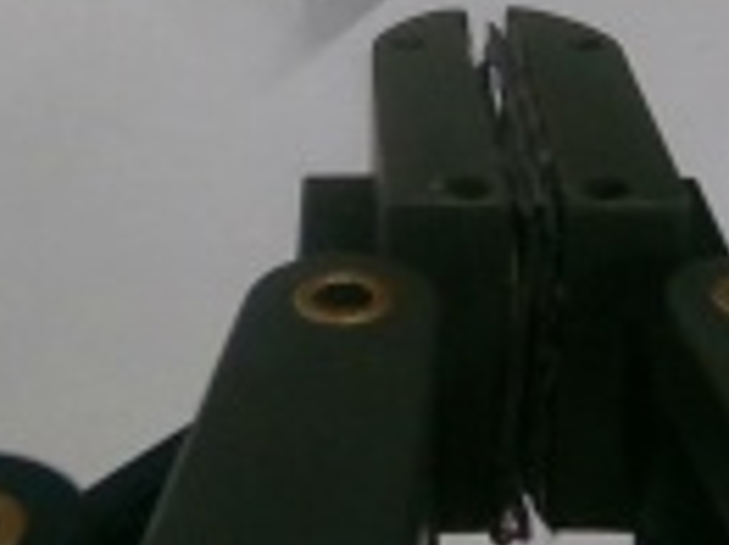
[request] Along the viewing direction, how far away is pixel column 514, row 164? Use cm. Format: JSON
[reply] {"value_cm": 9.7}
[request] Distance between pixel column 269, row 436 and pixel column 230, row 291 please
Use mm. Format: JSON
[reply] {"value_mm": 229}
